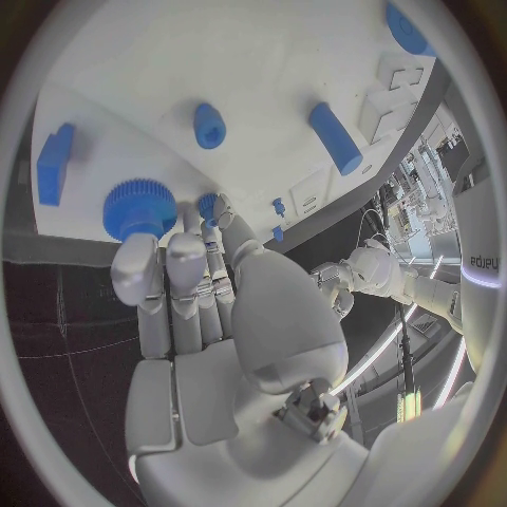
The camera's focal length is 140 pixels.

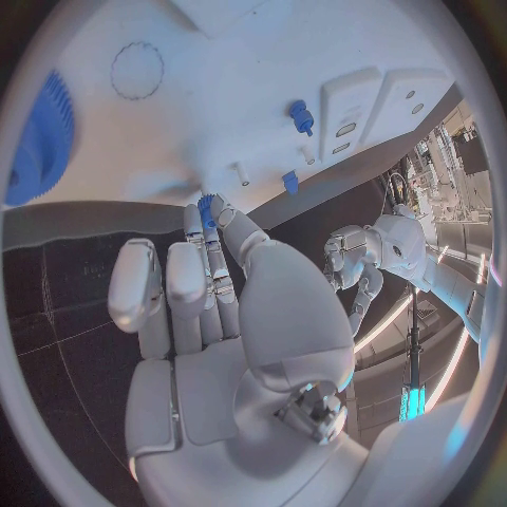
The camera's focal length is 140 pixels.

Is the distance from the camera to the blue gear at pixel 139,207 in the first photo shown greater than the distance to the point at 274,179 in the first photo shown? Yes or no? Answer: no
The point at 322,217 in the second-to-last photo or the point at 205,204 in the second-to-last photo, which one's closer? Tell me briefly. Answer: It looks like the point at 205,204 in the second-to-last photo is nearer.
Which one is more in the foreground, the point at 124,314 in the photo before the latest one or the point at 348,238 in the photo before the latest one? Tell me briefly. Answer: Pretty sure it's the point at 124,314 in the photo before the latest one.
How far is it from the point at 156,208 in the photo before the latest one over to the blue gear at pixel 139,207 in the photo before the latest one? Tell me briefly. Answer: It's about 0.5in.
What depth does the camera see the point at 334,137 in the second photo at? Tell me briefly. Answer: Around 4.7in.
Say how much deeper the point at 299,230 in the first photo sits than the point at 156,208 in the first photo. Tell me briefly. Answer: 13.2in farther.
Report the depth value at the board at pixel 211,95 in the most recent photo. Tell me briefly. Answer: Depth: 2.2in.
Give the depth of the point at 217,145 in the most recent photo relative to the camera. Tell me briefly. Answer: Depth: 3.7in.
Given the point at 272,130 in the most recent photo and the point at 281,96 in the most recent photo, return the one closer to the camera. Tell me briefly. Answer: The closer one is the point at 281,96 in the most recent photo.
